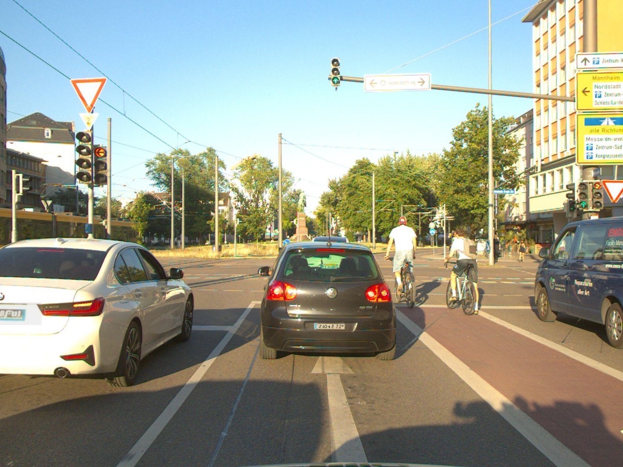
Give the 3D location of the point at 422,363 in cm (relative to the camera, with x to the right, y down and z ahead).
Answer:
(139, 154, 781)

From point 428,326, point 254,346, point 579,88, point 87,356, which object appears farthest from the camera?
point 579,88

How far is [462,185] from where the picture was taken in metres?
60.4

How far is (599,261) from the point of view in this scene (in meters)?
10.0

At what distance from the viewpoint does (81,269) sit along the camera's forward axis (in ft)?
20.6

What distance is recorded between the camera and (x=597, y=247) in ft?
33.8

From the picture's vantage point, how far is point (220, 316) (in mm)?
11896

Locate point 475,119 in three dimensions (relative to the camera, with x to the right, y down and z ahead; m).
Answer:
(15.44, -10.21, 58.83)

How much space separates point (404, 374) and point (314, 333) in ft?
3.71

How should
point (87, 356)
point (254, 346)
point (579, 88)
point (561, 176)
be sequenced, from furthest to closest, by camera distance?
point (561, 176) > point (579, 88) > point (254, 346) > point (87, 356)

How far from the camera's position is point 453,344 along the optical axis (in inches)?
365

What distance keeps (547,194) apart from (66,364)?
57.3 meters

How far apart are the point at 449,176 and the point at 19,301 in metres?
59.1

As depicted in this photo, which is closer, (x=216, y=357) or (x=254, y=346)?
(x=216, y=357)

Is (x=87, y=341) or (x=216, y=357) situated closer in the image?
(x=87, y=341)

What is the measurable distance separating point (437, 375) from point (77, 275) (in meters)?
4.01

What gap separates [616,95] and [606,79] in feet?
1.76

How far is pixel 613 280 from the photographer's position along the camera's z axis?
31.2ft

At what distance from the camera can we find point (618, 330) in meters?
9.30

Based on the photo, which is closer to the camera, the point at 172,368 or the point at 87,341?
the point at 87,341

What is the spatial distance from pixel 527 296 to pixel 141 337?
12.5m

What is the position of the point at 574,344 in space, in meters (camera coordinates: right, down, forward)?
(3.98, 1.61, 9.42)

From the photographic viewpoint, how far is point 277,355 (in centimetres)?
767
